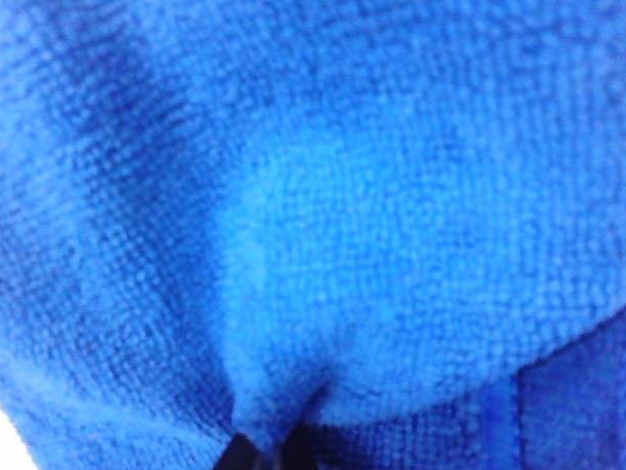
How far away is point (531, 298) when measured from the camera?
78 millimetres

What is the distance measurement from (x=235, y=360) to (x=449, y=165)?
0.053 meters

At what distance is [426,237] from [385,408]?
34 mm

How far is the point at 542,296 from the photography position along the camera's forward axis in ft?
0.253

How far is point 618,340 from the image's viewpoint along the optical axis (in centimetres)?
7.7

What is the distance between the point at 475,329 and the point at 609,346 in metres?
0.021

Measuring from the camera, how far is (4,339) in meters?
0.092

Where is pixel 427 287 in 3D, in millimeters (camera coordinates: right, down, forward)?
(20, 9, 83)

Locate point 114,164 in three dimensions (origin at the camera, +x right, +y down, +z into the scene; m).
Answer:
(-0.034, -0.012, 0.082)

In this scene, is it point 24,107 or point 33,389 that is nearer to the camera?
point 24,107

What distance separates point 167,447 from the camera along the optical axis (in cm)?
10.2

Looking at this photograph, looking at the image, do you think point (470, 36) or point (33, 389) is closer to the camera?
point (470, 36)

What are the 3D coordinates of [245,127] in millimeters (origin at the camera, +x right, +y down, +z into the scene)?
(-12, -19, 82)

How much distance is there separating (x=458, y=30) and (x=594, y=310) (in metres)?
0.049

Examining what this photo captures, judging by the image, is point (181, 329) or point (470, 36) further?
point (181, 329)

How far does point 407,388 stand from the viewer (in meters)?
0.087

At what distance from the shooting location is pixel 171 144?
83 mm

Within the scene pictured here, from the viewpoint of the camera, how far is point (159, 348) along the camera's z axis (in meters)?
0.093

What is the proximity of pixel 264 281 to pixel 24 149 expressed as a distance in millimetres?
46

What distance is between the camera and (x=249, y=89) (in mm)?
78

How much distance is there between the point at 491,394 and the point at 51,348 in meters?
0.085
